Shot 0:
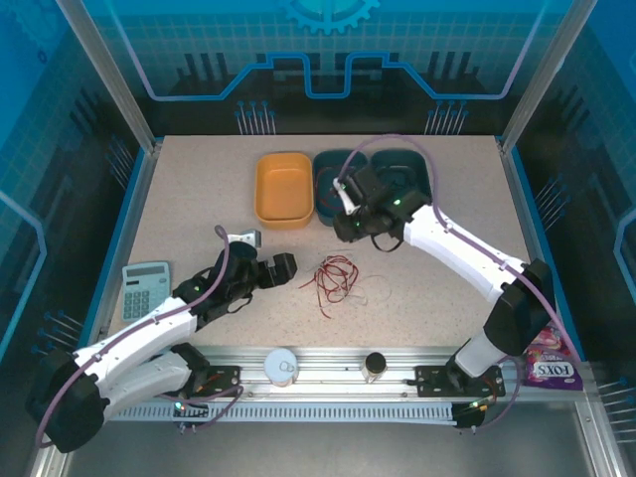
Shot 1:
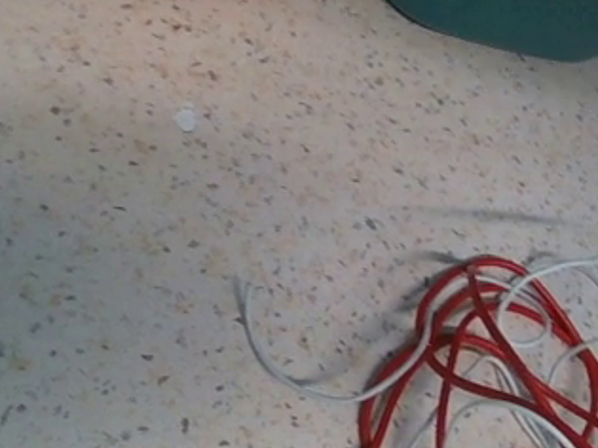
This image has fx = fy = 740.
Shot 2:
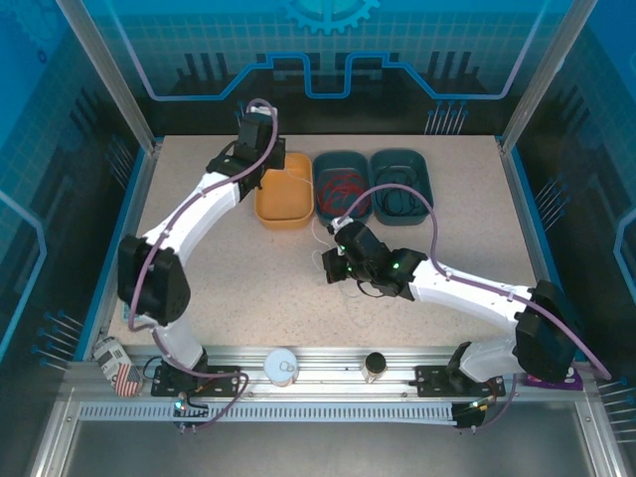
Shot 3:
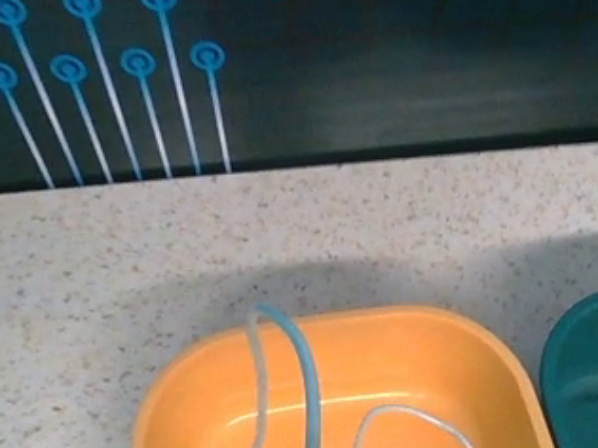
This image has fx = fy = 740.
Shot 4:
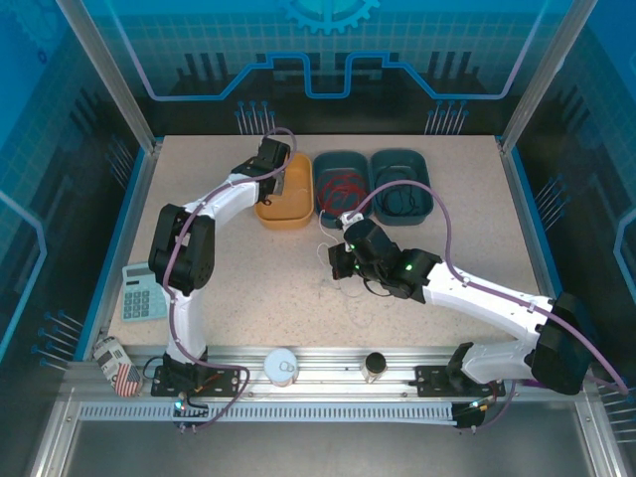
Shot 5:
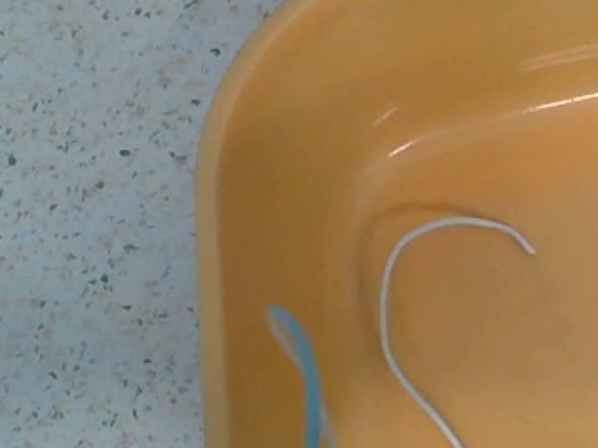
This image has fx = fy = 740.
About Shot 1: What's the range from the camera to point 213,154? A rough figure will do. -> Around 24 cm.
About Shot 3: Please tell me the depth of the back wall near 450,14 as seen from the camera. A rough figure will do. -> Approximately 39 cm.
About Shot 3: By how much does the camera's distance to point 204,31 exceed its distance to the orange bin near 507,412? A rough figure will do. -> I'd say 7 cm.
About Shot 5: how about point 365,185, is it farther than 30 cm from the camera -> no
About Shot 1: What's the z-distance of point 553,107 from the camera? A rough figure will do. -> 33 cm or so.
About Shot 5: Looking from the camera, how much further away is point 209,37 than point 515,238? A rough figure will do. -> My estimate is 6 cm.
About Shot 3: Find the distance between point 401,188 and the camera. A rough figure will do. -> 44 cm from the camera.
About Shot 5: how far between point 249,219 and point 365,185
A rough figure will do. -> It's about 5 cm.
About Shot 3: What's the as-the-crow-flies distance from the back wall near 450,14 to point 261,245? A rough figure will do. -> It comes to 16 cm.
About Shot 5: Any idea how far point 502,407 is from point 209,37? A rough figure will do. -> 15 cm
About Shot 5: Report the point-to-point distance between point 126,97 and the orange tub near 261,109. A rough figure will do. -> Somewhere around 10 cm.
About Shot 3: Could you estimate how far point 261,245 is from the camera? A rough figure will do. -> Around 42 cm.
